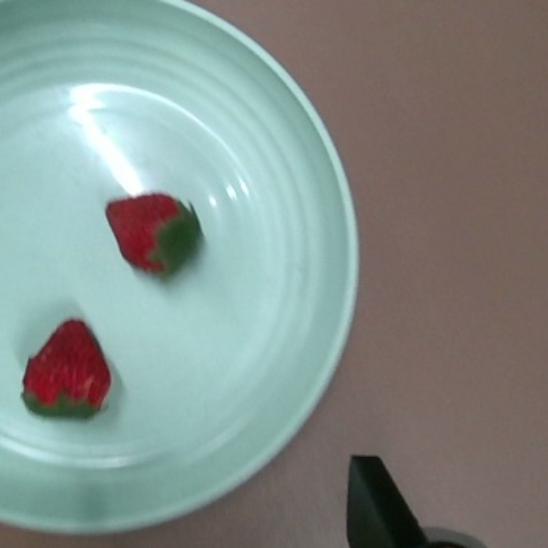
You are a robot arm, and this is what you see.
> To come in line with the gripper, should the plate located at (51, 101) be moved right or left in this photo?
right
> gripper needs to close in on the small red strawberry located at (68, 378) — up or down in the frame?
up
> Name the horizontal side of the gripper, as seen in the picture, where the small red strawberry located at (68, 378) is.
left
